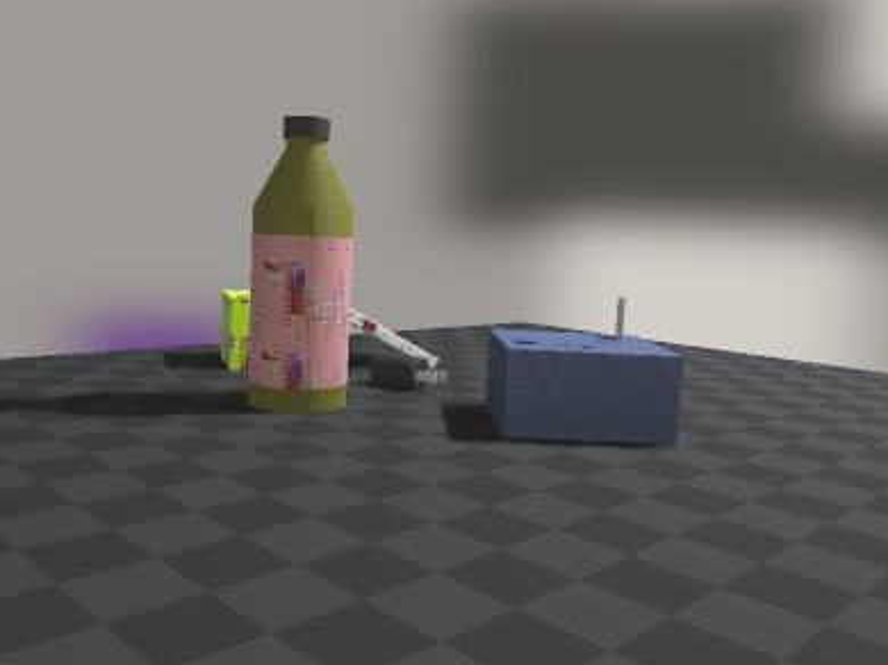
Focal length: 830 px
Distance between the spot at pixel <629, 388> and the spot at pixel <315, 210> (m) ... 0.22
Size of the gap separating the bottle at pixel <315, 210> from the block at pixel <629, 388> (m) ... 0.10
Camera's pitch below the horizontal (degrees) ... 7
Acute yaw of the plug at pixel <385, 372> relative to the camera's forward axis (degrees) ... 54
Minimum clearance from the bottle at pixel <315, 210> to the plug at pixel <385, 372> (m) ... 0.05
